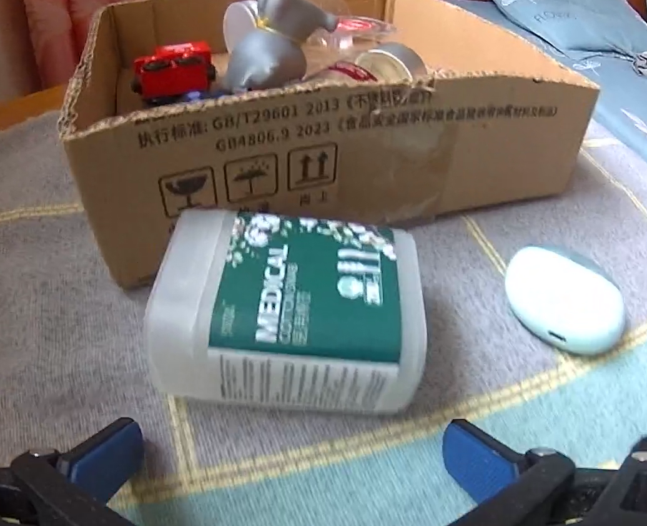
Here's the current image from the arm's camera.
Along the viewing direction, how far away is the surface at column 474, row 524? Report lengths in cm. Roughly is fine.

approximately 6 cm

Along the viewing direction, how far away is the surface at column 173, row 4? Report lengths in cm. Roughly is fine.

approximately 32 cm

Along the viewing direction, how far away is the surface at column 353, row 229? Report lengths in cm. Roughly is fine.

approximately 16 cm

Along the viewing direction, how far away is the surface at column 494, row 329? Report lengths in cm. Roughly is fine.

approximately 18 cm

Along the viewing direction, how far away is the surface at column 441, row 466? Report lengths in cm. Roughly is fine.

approximately 14 cm

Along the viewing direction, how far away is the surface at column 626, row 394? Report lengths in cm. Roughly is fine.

approximately 16 cm

